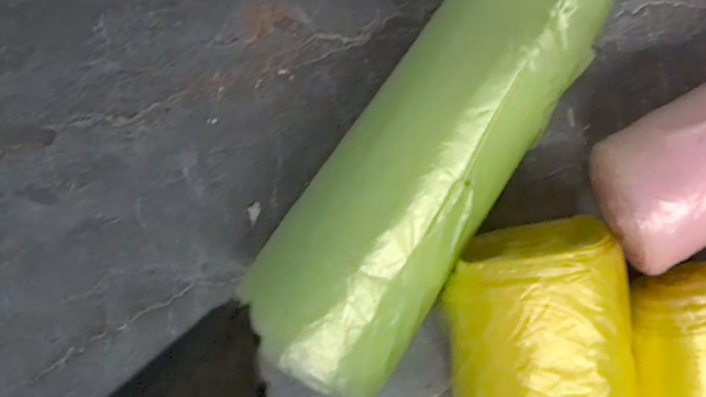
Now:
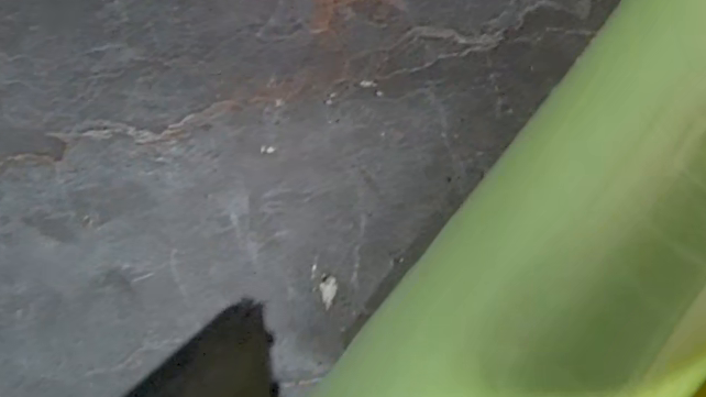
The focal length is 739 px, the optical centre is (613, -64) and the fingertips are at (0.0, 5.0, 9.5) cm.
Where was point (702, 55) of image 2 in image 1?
[492, 9]
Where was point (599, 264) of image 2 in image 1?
[448, 111]
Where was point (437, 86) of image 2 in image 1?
[329, 69]
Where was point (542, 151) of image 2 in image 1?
[411, 67]
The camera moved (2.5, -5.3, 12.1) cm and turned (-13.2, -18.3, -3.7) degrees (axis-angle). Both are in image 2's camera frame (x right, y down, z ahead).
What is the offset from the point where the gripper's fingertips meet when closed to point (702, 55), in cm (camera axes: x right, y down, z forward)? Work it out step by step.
Match in image 1: (492, 9)
Lens distortion: small
Without the rotation = (492, 9) rotated by (13.2, 18.3, 3.7) degrees = (732, -164)
Shift in y = -164 − 55 = -219 px
Pixels from centre = -164 − (-64) = -100 px
Depth = (focal length × move down − pixels from centre × move ahead) / shift = (739 × (-5.3) − (-100) × 12.1) / (-219) = (-3916.7 − (-1210)) / (-219) = -2706.7 / (-219) = 12.4 cm
Right of the camera = (x − centre x) × depth / focal length = (702 − 613) × 12.4 / 739 = 1.5 cm
Down from the camera = (y − centre y) × depth / focal length = (55 − (-64)) × 12.4 / 739 = 2.0 cm
Offset = (right, down, depth) − fingertips = (1.5, 2.0, 12.4) − (0.0, 5.0, 9.5) = (1.5, -3.0, 2.9) cm
Is that point where the fingertips would close? no
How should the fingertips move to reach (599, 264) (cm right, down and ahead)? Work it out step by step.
Match in image 1: (448, 111)
Lens distortion: small
Without the rotation = (448, 111) rotated by (13.2, 18.3, 3.7) degrees = (684, -68)
Shift in y = -68 − 264 = -332 px
Pixels from centre = -68 − (-64) = -4 px
Depth = (focal length × move down − pixels from centre × move ahead) / shift = (739 × (-5.3) − (-4) × 12.1) / (-332) = (-3916.7 − (-48.4)) / (-332) = -3868.3 / (-332) = 11.7 cm
Right of the camera ≈ -0.2 cm
Down from the camera ≈ 4.9 cm
Offset = (right, down, depth) − fingertips = (-0.2, 4.9, 11.7) − (0.0, 5.0, 9.5) = (-0.2, -0.1, 2.2) cm
Is that point where the fingertips would close? no
